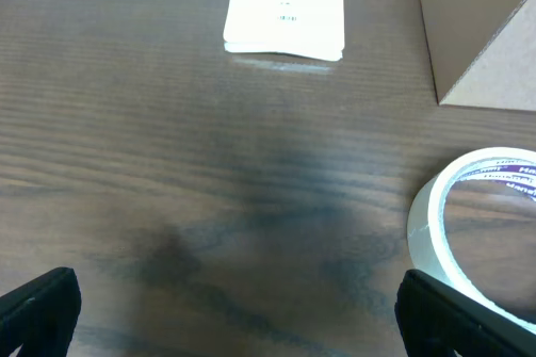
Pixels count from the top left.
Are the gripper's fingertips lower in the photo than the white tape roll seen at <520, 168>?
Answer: Yep.
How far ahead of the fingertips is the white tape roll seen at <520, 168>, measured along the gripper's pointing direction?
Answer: About 8.5 cm along the axis.
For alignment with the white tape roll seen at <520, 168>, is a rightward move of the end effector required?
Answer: yep
